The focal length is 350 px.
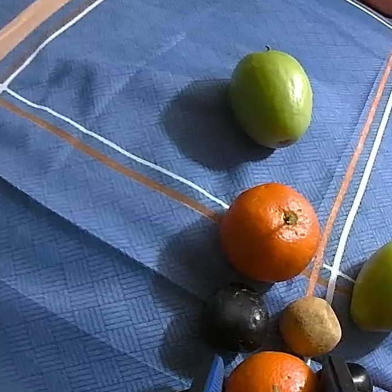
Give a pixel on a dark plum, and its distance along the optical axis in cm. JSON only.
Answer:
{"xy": [236, 318], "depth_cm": 12.1}

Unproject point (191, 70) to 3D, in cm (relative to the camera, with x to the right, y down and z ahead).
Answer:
(-0.5, -6.9, 18.5)

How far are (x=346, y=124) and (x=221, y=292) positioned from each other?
0.407ft

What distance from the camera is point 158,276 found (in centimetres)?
14.0

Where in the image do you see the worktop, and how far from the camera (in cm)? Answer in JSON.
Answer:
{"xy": [34, 211], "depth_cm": 14.4}

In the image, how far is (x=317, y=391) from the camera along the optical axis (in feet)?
0.330

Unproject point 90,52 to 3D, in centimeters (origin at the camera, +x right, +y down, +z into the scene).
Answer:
(-6.2, -8.2, 18.2)

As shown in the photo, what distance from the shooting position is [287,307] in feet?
0.431

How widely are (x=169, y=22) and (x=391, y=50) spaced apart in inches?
6.42

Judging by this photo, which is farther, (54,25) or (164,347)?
(54,25)

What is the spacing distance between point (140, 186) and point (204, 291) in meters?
0.054

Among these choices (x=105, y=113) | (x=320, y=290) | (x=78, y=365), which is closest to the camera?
(x=78, y=365)

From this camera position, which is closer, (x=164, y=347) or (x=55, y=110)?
(x=164, y=347)

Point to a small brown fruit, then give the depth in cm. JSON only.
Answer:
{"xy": [310, 327], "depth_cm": 12.2}

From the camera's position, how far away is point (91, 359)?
0.124 meters

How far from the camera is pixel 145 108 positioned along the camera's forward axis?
17.1 centimetres

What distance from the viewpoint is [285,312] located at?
0.131 meters

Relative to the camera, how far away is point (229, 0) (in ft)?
0.709

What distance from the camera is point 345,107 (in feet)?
0.632

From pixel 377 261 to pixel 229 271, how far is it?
0.064 meters
